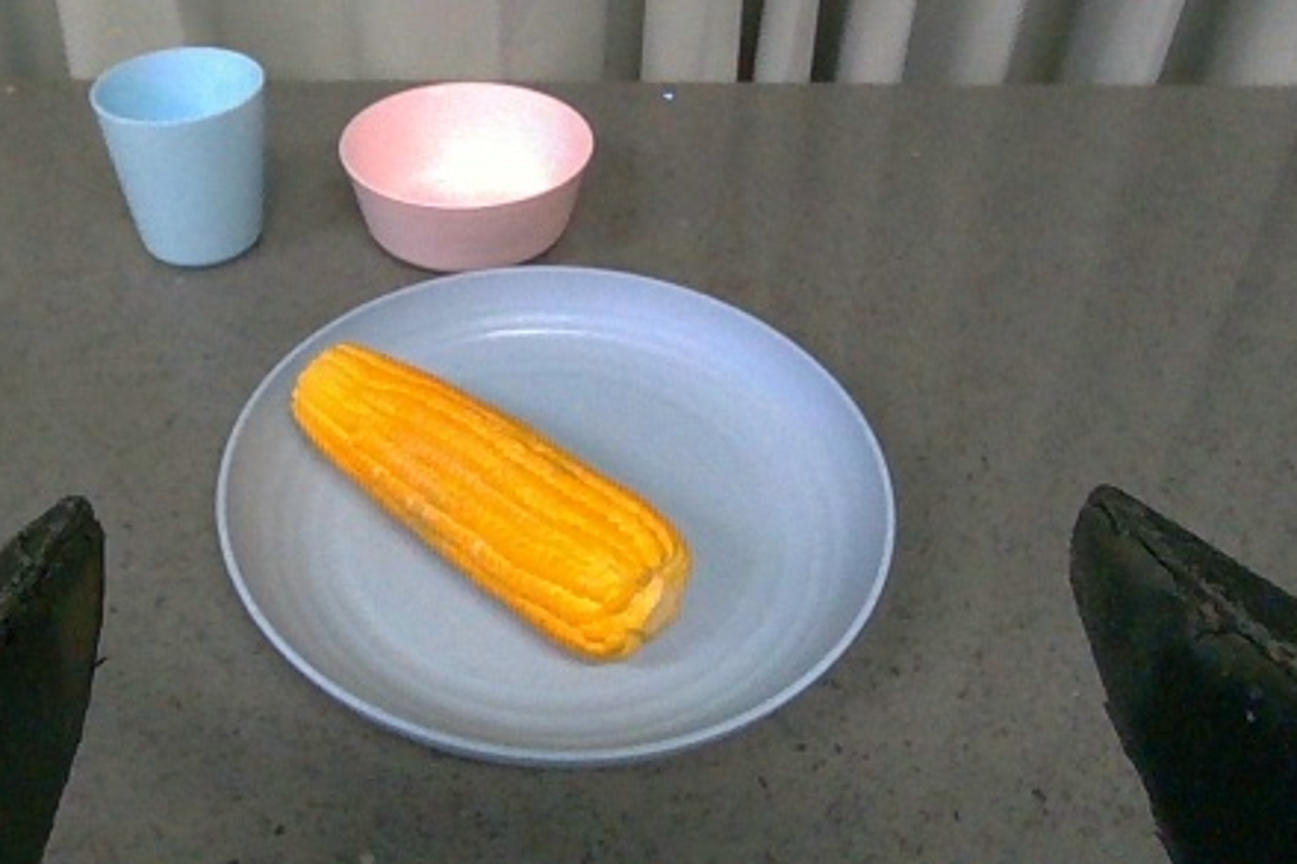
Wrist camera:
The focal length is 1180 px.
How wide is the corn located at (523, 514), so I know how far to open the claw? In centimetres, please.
4.9 centimetres.
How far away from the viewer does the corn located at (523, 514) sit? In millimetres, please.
362 millimetres.
